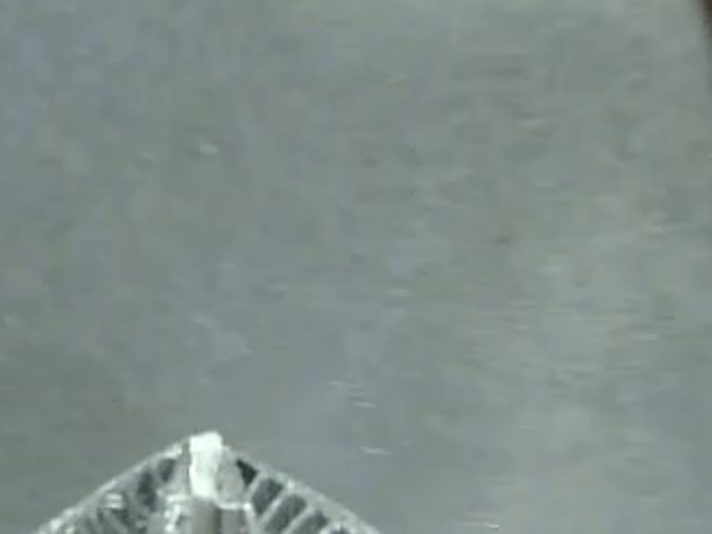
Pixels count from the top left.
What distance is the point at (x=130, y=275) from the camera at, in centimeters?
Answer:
Around 23.9 cm.
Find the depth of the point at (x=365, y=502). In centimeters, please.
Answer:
Looks like 24.8 cm.
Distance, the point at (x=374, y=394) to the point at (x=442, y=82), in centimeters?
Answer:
Straight line: 7.6 cm.
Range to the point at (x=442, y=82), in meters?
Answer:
0.241 m or so.
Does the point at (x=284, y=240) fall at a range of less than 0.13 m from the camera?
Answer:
no
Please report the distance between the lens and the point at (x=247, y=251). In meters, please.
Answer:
Estimated at 0.241 m.
